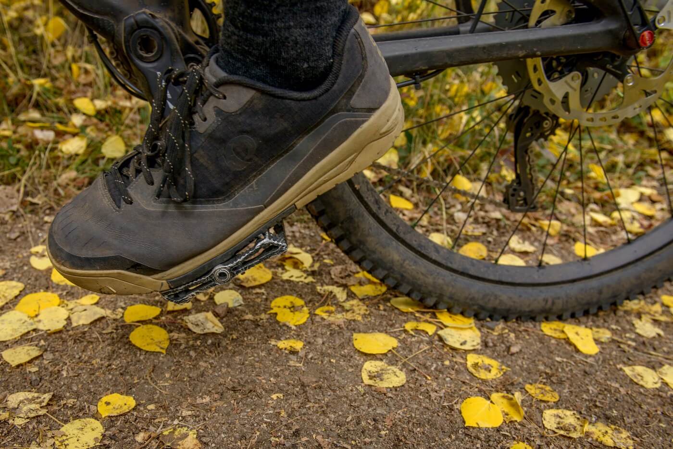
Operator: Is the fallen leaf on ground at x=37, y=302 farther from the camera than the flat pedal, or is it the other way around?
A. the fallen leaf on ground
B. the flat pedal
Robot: A.
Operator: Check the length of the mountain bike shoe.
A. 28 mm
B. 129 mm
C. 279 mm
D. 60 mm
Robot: C.
